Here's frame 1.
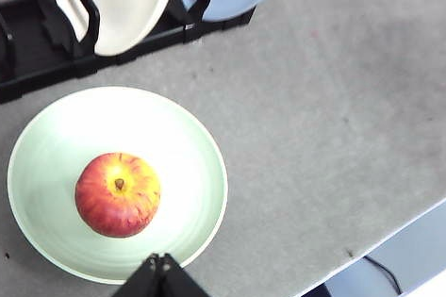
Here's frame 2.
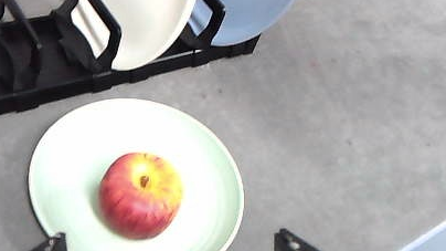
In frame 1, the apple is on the left.
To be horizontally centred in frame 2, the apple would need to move right.
